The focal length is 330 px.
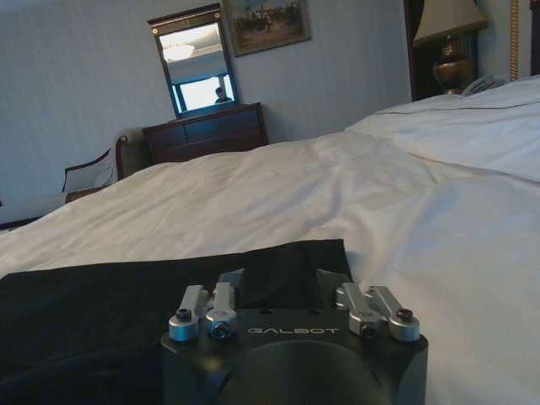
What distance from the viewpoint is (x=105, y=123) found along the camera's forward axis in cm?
361.7

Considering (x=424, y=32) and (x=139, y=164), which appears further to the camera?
(x=139, y=164)

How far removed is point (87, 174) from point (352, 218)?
3817 millimetres

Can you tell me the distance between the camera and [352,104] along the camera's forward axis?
3504mm

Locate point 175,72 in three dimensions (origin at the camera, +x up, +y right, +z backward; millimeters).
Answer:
(1386, -944, -3433)

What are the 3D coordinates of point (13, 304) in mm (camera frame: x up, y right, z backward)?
(-123, -315, -408)

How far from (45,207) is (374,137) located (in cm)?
323.6

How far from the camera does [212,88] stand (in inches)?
136.50

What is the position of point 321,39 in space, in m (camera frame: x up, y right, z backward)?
(1.692, 0.562, -3.339)

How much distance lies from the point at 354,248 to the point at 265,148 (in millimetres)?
1181

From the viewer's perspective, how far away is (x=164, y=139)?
318.5 cm

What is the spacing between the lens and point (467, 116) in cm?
69.7

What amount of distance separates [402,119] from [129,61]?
10.766ft

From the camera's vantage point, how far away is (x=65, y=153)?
3.721 meters

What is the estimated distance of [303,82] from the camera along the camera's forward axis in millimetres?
3456

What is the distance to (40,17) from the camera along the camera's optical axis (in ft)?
10.978

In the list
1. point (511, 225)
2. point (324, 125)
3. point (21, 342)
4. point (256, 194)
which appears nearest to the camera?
point (21, 342)

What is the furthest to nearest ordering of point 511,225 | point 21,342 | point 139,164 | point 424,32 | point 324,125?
point 324,125 > point 139,164 > point 424,32 > point 511,225 > point 21,342

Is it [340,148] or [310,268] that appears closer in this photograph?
[310,268]

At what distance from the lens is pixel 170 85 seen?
3441mm

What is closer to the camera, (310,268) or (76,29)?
(310,268)

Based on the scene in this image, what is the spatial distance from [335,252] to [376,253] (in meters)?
0.049

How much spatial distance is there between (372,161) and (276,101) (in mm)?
2911
